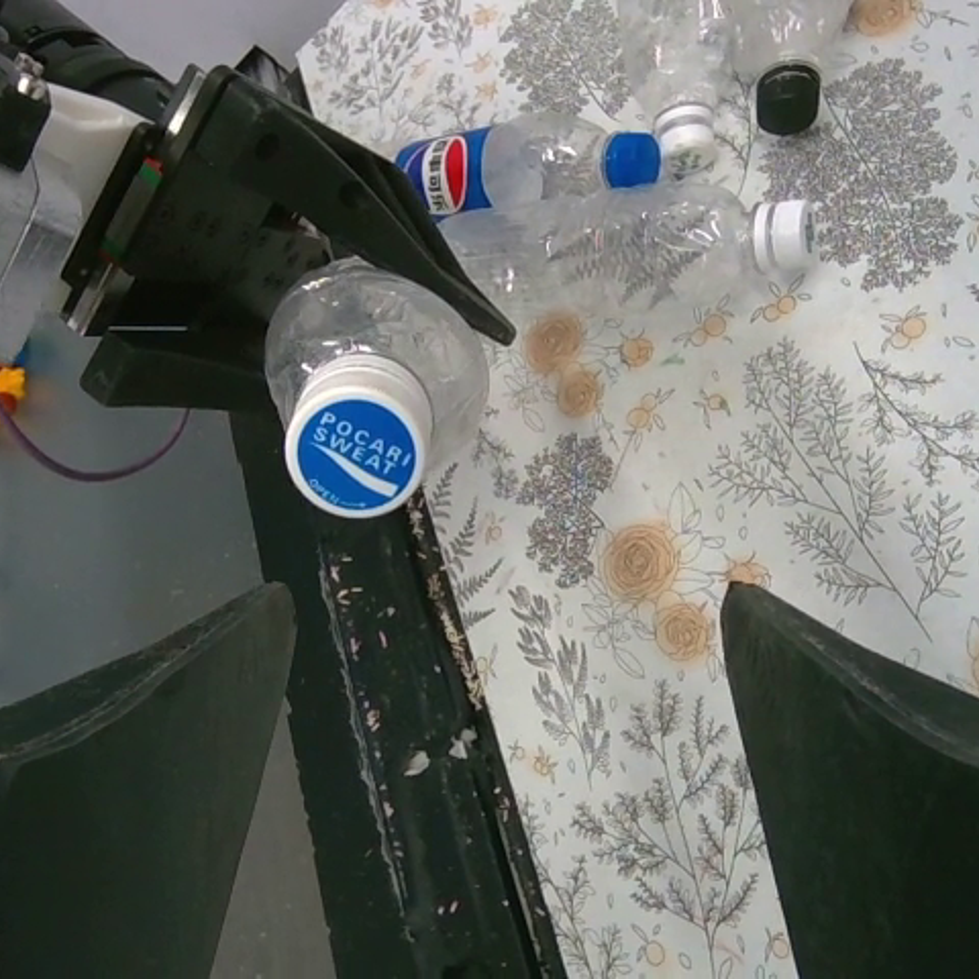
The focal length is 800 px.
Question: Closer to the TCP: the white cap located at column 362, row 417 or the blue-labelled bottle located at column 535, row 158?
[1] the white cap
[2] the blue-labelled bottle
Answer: [1] the white cap

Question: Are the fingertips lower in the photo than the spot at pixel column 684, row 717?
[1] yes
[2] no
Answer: [2] no

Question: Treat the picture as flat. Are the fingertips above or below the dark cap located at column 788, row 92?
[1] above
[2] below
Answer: [2] below

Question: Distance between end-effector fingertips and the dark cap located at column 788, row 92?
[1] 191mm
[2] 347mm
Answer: [2] 347mm

